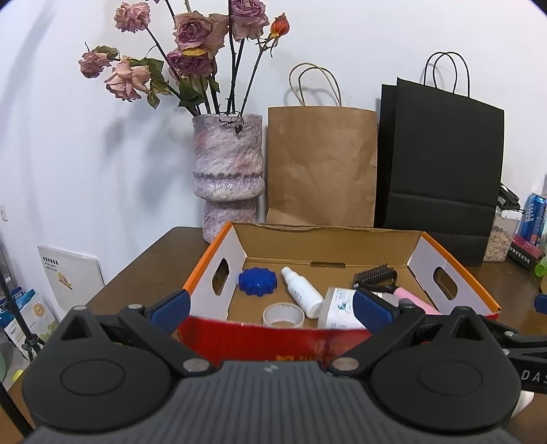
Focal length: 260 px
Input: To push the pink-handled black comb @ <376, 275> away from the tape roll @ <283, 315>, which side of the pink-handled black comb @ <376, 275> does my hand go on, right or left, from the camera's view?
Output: left
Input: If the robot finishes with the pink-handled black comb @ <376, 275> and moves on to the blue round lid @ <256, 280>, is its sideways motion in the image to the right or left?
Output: left
